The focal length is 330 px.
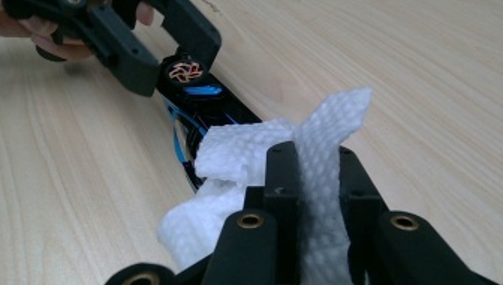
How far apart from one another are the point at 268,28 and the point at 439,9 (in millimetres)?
178

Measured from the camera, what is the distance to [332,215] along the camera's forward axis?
77 mm

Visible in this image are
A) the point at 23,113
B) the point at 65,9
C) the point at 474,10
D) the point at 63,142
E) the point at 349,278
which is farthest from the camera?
the point at 474,10

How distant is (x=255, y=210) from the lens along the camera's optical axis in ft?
0.231

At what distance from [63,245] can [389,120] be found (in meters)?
0.214

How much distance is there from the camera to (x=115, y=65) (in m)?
0.159

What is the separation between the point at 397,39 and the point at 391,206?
177 millimetres

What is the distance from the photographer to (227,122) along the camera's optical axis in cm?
15.3

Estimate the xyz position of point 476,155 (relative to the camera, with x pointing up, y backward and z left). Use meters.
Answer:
(-0.008, -0.199, -0.146)

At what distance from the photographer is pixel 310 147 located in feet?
0.287

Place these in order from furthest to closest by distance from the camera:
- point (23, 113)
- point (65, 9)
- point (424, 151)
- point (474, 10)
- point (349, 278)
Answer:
point (474, 10), point (23, 113), point (424, 151), point (65, 9), point (349, 278)

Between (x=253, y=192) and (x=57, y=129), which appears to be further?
(x=57, y=129)

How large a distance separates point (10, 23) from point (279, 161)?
226 mm

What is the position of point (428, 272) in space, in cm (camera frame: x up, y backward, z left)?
(-2.1, -5.1, -2.9)

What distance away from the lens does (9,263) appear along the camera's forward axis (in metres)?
0.174

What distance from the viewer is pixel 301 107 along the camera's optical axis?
0.238m

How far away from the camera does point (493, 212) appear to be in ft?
0.567

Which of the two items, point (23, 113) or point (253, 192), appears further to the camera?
point (23, 113)

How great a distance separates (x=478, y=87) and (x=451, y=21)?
10.1cm

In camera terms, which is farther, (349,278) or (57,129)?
(57,129)

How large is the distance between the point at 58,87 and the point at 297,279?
0.856 feet

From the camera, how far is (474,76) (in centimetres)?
24.9

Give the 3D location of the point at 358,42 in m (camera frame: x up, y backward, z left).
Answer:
(0.090, -0.289, -0.097)
